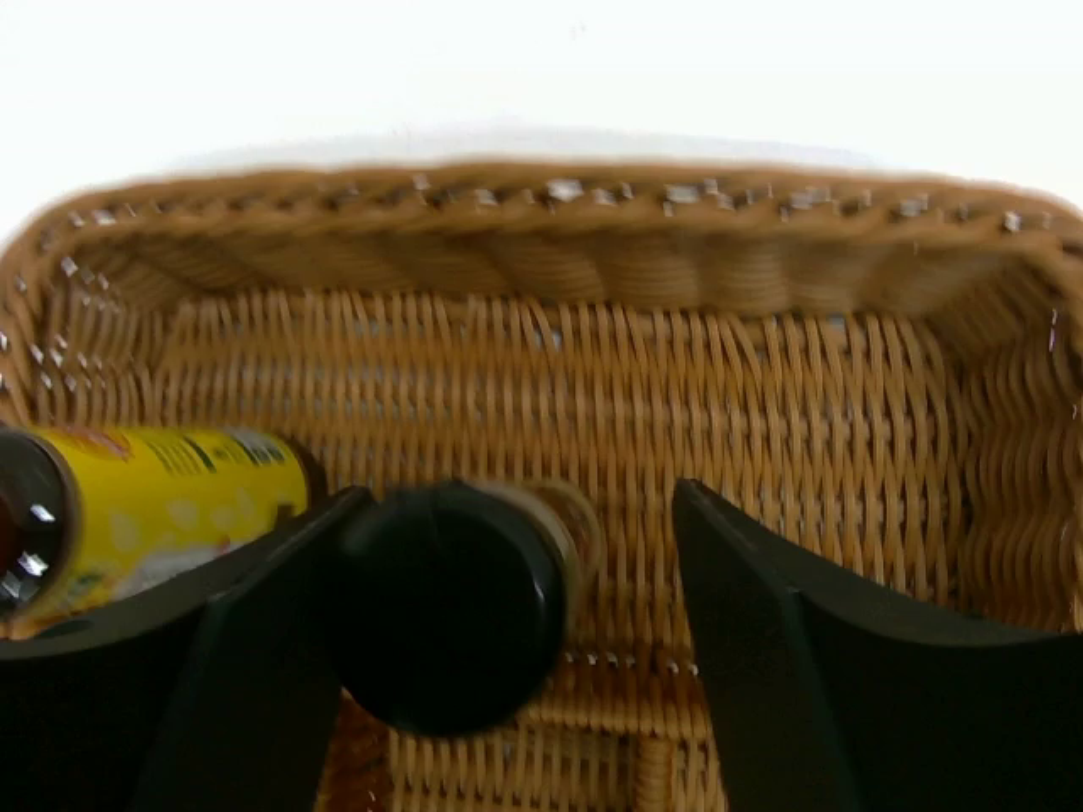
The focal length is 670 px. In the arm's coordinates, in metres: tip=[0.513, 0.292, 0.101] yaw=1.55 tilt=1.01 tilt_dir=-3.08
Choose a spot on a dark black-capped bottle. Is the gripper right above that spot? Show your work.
Dark black-capped bottle: at (449, 601)
Where the gripper would land: (522, 498)
Error right in the image ≈ -0.004 m
Error up in the image ≈ -0.016 m
Image right, in the arm's axes = (cos(yaw), sin(yaw)) = (cos(1.55), sin(1.55)) = (0.021, 1.000)
Image up, in the arm's axes = (-sin(yaw), cos(yaw)) = (-1.000, 0.021)
Move = error right · image right + error up · image up = -0.004 · (0.021, 1.000) + (-0.016) · (-1.000, 0.021) = (0.016, -0.004) m
New position = tip + move = (0.513, 0.292) + (0.016, -0.004) = (0.529, 0.288) m
Length of the move = √(0.016² + (-0.004)²) = 0.016 m
Lined up (within 0.02 m)? 0.016 < 0.02, so yes
